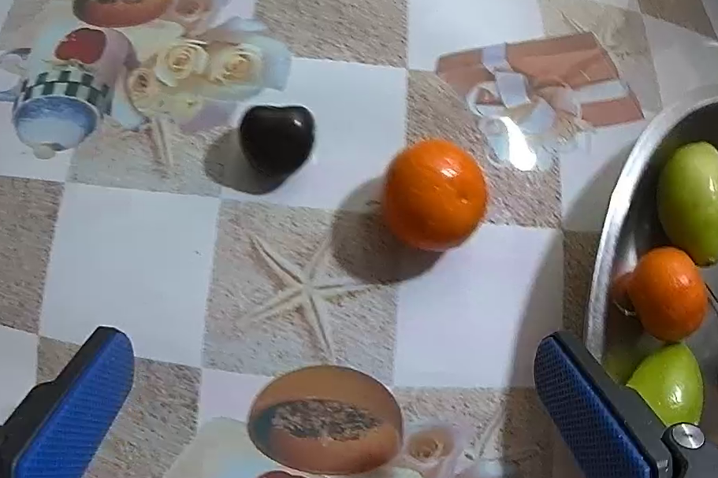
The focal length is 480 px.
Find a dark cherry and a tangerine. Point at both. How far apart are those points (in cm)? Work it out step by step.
Dark cherry: at (275, 137), depth ~ 16.3 cm
Tangerine: at (433, 187), depth ~ 14.8 cm
Offset in the image plane ~ 5.3 cm
Depth offset = 16.3 - 14.8 = 1.5 cm
Total distance = sqrt(offset in the image plane**2 + depth offset**2) = sqrt(5.3**2 + 1.5**2) = 5.5 cm
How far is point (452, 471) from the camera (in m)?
0.150
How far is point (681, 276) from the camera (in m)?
0.142
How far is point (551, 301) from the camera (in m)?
0.170
